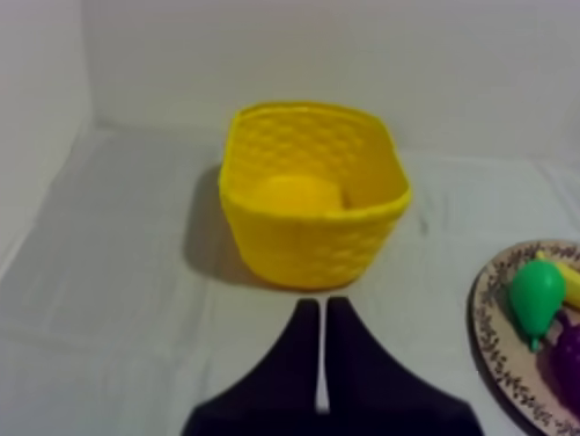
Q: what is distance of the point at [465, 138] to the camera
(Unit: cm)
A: 71.4 cm
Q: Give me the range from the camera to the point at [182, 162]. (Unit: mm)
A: 651 mm
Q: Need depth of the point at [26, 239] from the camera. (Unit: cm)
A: 50.7 cm
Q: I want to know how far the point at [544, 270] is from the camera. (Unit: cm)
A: 42.5 cm
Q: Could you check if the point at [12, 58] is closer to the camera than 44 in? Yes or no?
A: yes
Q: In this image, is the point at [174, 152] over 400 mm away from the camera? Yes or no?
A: yes
